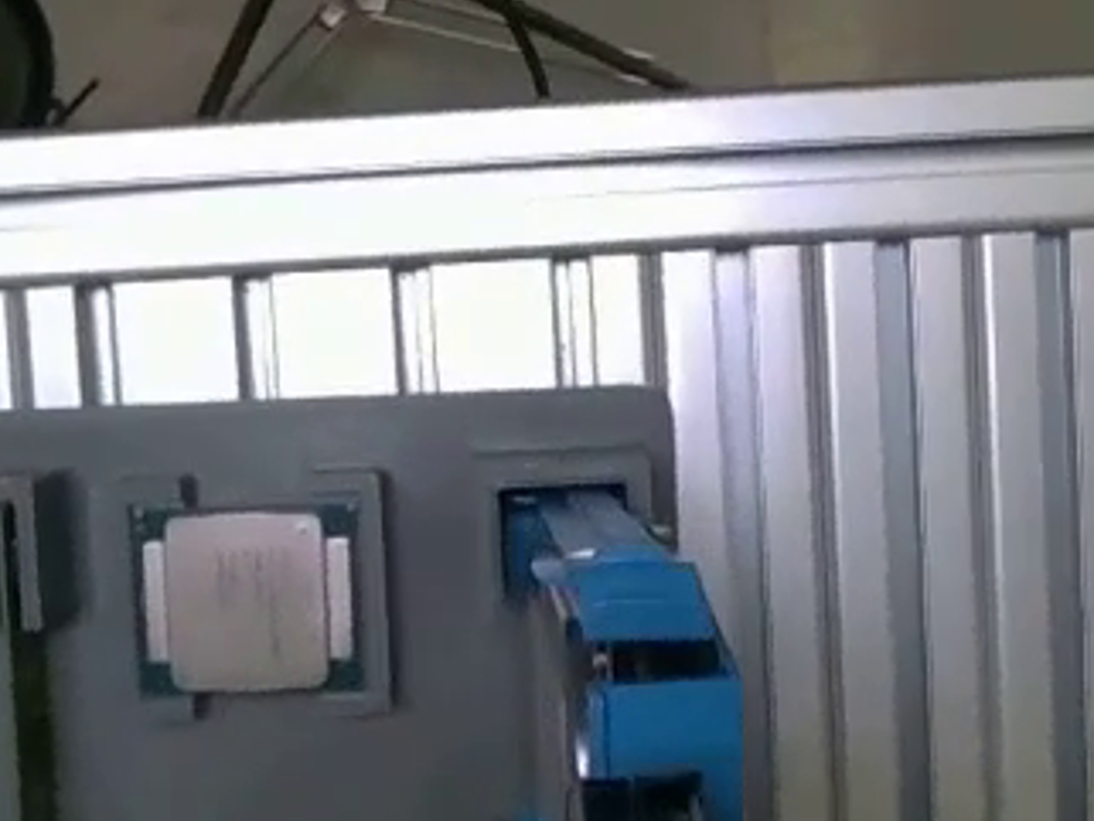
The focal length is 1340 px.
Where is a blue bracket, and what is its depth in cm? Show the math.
Location: (666, 696)
Edge pixels: (588, 695), (722, 635)
Size in the image = sqrt((722 - 588)^2 + (695 - 635)^2) = 147 px
Physical size ≈ 2.0 cm
Distance = focal length * physical size / size in the image = 1340 * 2.0 / 147 = 18.2 cm
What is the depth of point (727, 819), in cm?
17.6
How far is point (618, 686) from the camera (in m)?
0.176
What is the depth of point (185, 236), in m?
0.331
